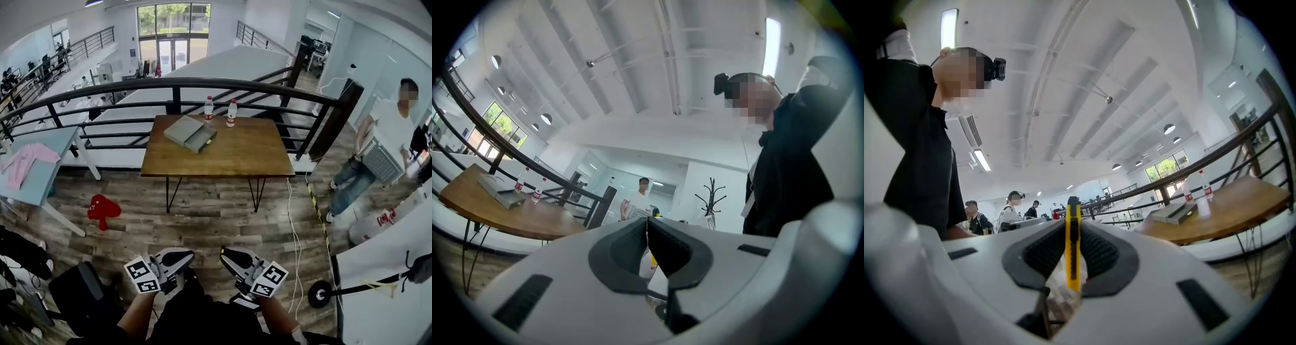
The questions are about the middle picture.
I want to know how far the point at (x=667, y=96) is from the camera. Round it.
Looks like 2.2 meters.
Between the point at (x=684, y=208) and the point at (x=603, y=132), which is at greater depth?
The point at (x=603, y=132) is the farther one.
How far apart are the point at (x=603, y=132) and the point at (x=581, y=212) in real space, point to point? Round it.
Roughly 3.2 meters.
